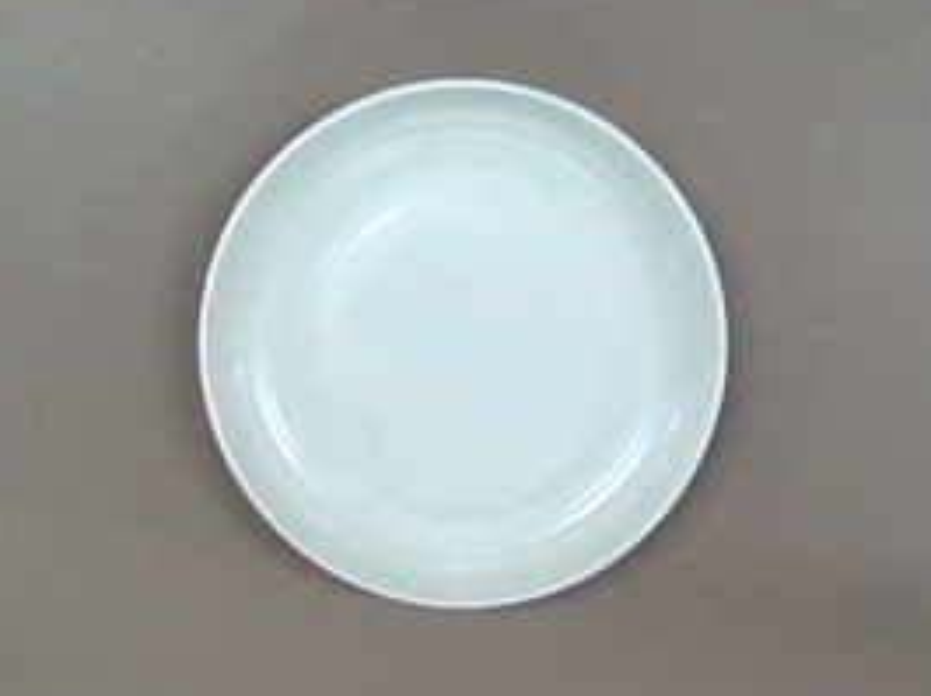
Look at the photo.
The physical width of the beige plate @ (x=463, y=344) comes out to 200 mm.
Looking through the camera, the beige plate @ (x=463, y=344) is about 529 mm away.
